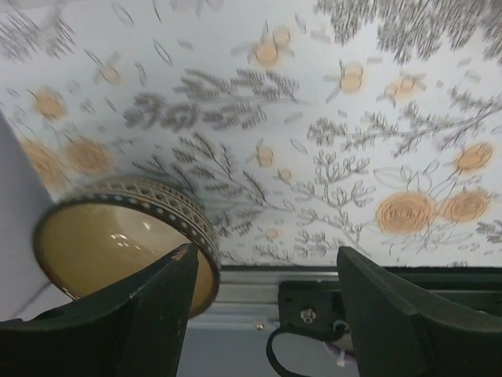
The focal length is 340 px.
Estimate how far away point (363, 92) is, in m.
0.19
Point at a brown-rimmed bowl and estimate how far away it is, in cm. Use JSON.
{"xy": [113, 243], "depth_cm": 24.4}
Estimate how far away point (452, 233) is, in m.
0.25
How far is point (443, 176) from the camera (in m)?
0.22
